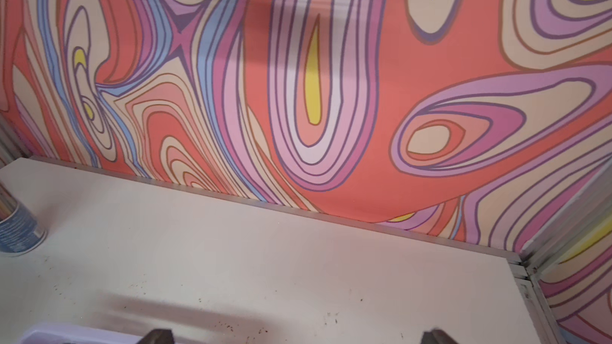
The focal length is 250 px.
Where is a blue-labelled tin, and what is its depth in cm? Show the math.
Position in the image: (17, 234)
Edge pixels: (3, 220), (24, 253)
Apparent size = sqrt((24 - 3)^2 + (253 - 220)^2) = 39 px
Physical size ≈ 6.3 cm
Depth = focal length * physical size / apparent size = 250 * 6.3 / 39 = 40.4 cm
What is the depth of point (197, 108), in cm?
48.5
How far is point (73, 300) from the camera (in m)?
0.40
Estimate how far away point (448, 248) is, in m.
0.49
